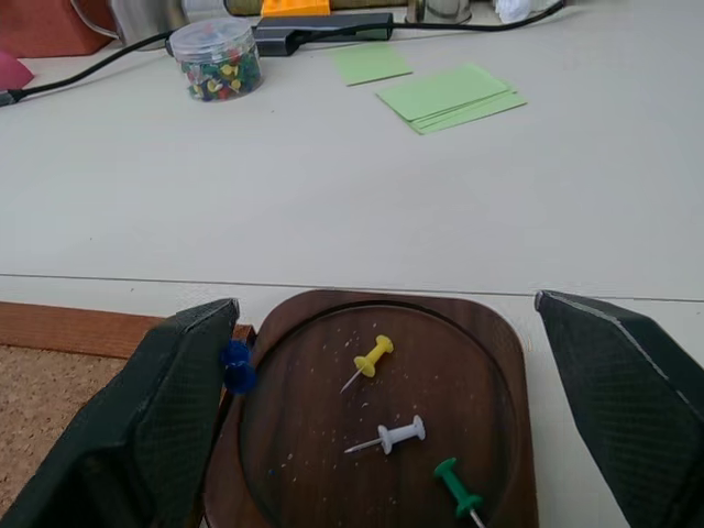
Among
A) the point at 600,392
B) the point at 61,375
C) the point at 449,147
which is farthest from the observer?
the point at 449,147

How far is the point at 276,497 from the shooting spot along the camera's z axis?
0.119 m

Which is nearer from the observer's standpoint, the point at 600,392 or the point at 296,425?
the point at 600,392

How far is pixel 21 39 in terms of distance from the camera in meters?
0.429

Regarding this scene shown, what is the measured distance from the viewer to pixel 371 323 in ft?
0.519

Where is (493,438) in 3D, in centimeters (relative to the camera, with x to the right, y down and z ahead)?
(4.3, 5.0, 12.5)

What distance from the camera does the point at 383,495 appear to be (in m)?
0.119

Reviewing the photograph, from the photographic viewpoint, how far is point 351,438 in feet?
0.428

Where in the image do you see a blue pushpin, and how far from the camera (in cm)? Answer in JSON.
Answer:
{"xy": [237, 366], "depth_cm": 9.8}

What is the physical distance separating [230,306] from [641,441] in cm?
8.0

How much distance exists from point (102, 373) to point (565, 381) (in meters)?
0.143

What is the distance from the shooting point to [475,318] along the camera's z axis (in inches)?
5.95

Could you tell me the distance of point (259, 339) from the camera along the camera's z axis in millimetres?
155

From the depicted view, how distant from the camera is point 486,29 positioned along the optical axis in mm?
378

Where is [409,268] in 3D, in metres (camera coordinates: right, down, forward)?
(0.028, 0.002, 0.189)

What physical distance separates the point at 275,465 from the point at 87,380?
7.4 centimetres

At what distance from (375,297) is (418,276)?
0.100 feet

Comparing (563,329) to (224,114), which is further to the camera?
(224,114)
